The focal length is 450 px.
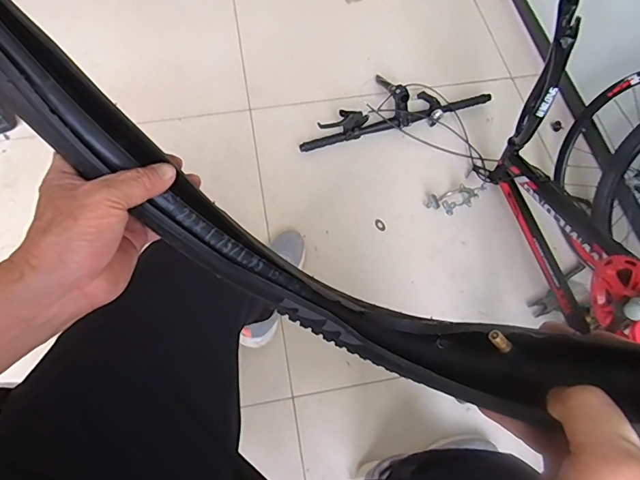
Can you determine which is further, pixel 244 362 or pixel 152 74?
pixel 152 74

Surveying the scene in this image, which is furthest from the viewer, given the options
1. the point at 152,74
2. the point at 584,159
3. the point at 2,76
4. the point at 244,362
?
the point at 152,74

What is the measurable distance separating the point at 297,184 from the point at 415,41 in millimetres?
601

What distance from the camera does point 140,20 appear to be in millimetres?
1414

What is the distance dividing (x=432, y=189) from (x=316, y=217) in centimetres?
29.7

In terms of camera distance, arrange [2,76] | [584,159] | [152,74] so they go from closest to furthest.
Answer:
[2,76] → [584,159] → [152,74]

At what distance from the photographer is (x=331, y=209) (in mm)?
1124

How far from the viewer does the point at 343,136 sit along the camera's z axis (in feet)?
3.864

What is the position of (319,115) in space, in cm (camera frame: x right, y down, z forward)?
(-0.1, -33.5, 120.6)

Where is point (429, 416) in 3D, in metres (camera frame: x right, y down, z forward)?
(0.219, 0.354, 0.897)

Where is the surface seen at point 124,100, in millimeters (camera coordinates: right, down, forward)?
(-584, -417, 1339)

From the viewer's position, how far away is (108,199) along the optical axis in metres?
0.306

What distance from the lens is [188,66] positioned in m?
1.341

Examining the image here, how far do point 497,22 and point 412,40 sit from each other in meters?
0.323

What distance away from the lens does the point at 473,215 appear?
1098 mm

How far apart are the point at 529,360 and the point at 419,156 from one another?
3.108 feet

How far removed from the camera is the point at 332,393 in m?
0.939

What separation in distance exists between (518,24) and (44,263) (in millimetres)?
1570

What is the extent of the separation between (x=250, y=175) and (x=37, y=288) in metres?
0.879

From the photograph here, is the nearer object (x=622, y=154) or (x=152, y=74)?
(x=622, y=154)

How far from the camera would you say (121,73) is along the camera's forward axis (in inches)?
53.50

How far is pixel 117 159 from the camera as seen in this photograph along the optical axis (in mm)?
348

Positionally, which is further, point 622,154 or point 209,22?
point 209,22
